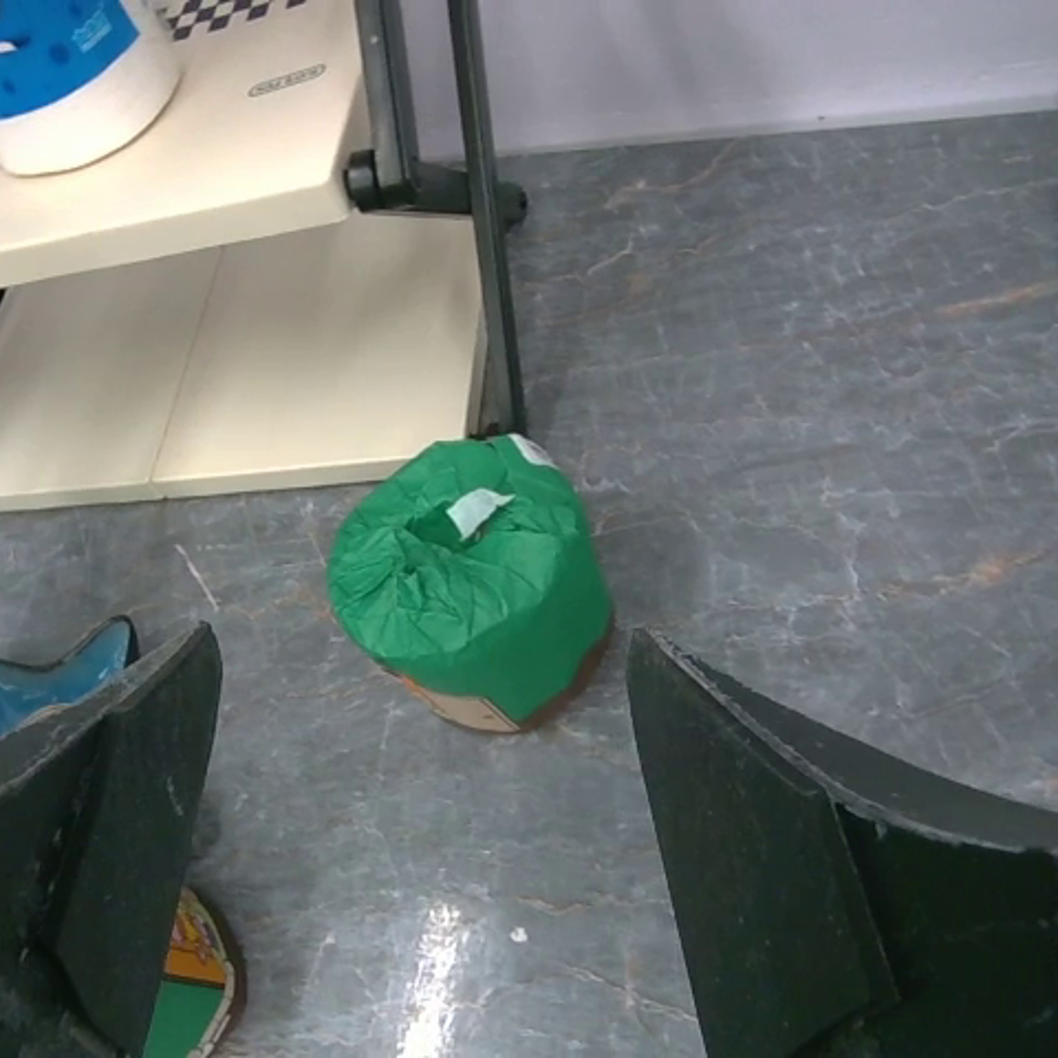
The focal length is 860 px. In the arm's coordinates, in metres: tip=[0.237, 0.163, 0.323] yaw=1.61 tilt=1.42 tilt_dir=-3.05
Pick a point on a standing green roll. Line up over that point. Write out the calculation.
Standing green roll: at (470, 578)
Spot straight below the gripper: (646, 903)
Error right in the picture ≈ -0.042 m
Error up in the picture ≈ 0.116 m
Picture right, in the arm's axes = (cos(yaw), sin(yaw)) = (cos(1.61), sin(1.61)) = (-0.039, 0.999)
Picture up, in the arm's axes = (-sin(yaw), cos(yaw)) = (-0.999, -0.039)
Move = error right × picture right + error up × picture up = -0.042 × (-0.039, 0.999) + 0.116 × (-0.999, -0.039) = (-0.114, -0.046) m
Target = tip + move = (0.237, 0.163) + (-0.114, -0.046) = (0.123, 0.117) m
Distance to move = √((-0.114)² + (-0.046)²) = 0.123 m
Lined up already (within 0.02 m)? 0.123 ≥ 0.02, so no
